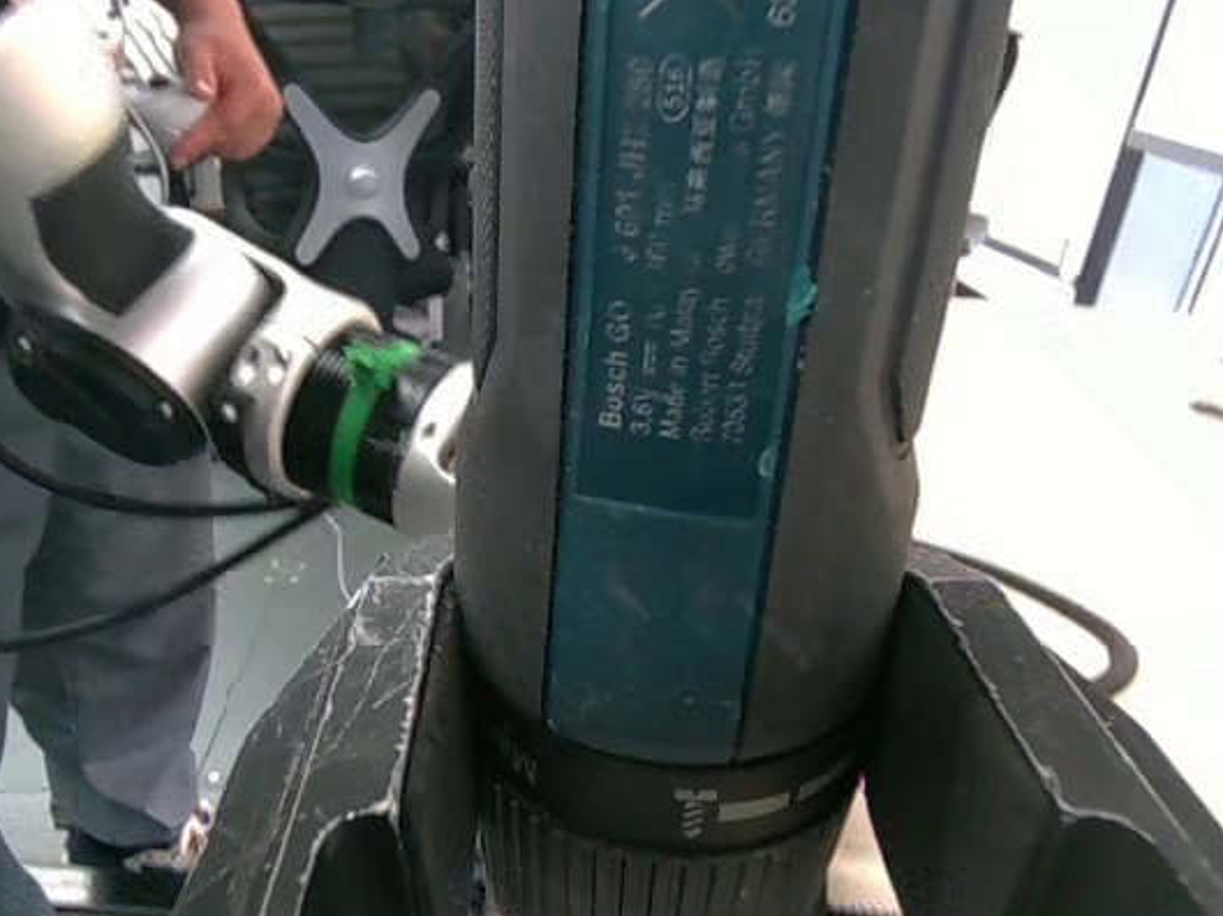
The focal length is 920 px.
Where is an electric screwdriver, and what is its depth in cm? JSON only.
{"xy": [738, 95], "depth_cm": 5.6}
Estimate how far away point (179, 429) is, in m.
0.271
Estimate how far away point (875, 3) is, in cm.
5.5
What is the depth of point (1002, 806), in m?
0.061
